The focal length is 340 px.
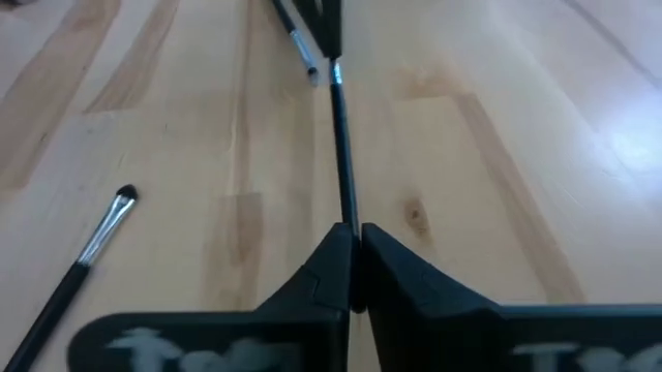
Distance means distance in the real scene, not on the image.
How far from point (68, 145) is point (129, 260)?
0.273ft

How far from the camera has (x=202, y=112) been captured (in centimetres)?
17.7

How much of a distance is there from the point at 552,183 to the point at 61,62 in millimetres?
285

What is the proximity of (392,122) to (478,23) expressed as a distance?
10.6cm

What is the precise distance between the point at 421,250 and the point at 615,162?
0.316 feet

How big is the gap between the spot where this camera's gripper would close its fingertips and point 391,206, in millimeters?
33

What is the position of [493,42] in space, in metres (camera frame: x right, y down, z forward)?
(0.097, -0.083, 0.197)

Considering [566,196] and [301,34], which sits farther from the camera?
[301,34]

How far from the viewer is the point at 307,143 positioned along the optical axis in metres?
0.160

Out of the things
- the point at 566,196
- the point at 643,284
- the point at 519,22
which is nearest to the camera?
the point at 643,284

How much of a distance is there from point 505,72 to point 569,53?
0.043 metres

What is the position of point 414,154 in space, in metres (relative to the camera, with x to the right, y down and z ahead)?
(0.038, -0.013, 0.152)

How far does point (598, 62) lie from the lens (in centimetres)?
18.2

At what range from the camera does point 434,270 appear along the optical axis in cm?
7.3

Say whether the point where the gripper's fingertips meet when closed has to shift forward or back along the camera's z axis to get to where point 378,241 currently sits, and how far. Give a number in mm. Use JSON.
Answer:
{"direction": "back", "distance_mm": 19}

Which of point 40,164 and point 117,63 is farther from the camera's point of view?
point 117,63

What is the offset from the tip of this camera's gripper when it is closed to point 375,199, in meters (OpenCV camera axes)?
(0.009, -0.011, 0.030)

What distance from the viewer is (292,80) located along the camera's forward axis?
0.188 meters

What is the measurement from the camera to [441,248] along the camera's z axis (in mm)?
125

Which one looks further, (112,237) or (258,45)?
(258,45)

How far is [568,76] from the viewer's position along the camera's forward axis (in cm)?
17.6

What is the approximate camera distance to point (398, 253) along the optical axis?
8.2 centimetres

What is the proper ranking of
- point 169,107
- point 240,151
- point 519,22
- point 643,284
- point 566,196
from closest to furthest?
point 643,284 → point 566,196 → point 240,151 → point 169,107 → point 519,22

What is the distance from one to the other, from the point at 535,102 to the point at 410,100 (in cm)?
6.2

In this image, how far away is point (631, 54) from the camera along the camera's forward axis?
7.24 inches

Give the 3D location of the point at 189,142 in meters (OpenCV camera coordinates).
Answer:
(-0.068, -0.020, 0.165)

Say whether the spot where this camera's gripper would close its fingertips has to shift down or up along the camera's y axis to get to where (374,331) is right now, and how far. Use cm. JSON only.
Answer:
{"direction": "down", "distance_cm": 2.1}
